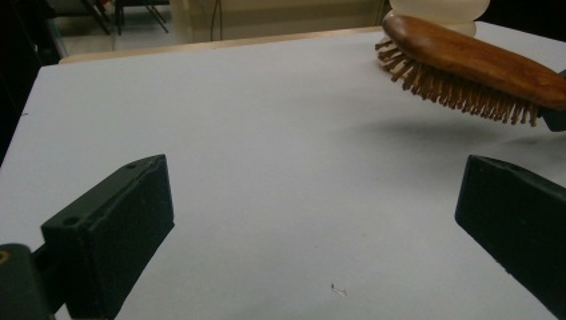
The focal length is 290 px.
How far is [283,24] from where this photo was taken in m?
1.621

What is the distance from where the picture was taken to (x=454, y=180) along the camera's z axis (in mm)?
205

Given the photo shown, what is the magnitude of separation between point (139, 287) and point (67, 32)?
3.565m

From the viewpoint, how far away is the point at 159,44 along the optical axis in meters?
2.598

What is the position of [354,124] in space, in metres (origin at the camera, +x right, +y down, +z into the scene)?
(0.064, -0.032, 0.261)

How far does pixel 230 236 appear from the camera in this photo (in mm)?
158

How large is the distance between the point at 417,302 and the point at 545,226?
84 millimetres

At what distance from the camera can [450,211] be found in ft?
0.597

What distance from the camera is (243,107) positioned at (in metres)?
0.277

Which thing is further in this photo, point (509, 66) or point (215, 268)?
point (509, 66)

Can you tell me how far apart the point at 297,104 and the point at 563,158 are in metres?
0.227

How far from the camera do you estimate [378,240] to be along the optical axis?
162mm

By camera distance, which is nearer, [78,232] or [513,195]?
[78,232]

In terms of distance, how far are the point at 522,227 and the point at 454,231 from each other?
0.351ft

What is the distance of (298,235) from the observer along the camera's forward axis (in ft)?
0.530

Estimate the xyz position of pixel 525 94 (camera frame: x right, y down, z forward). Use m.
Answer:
(0.154, -0.042, 0.183)

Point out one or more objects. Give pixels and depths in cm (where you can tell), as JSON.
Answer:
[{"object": "pot", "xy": [433, 11]}, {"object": "brush", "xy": [467, 60], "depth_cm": 18.3}]
